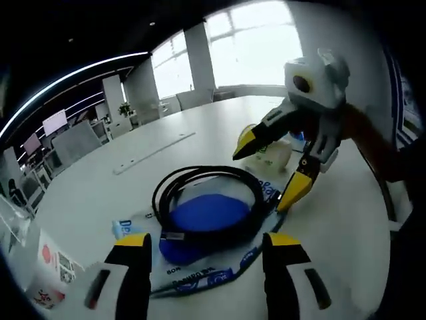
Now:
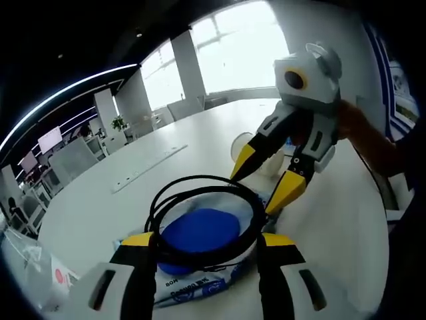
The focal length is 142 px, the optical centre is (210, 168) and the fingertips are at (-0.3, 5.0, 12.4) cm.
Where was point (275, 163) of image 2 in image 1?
[283, 157]
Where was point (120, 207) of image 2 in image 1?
[123, 188]
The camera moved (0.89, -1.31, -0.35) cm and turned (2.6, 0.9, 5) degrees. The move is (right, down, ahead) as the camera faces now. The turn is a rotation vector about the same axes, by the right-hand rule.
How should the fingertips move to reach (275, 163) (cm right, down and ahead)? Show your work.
In image 1: (283, 157)
Lens distortion: small
Without the rotation = (283, 157) rotated by (-2.6, -0.9, -5) degrees = (279, 157)
Shift in y = 157 - 163 = -6 px, too small to triangulate
Depth by eye ≈ 22.7 cm
Right of the camera ≈ 11.3 cm
Down from the camera ≈ -0.9 cm
Offset = (right, down, depth) - fingertips = (11.3, -0.9, 22.7) - (-0.3, 5.0, 12.4) = (11.6, -5.9, 10.3) cm
Would the fingertips close on that exact spot? no
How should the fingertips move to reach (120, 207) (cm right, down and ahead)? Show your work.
In image 1: (123, 188)
Lens distortion: too large to triangulate
Depth by eye ≈ 26.4 cm
Right of the camera ≈ -20.2 cm
Down from the camera ≈ 8.6 cm
Offset = (right, down, depth) - fingertips = (-20.2, 8.6, 26.4) - (-0.3, 5.0, 12.4) = (-19.9, 3.6, 14.0) cm
Would the fingertips close on that exact spot? no
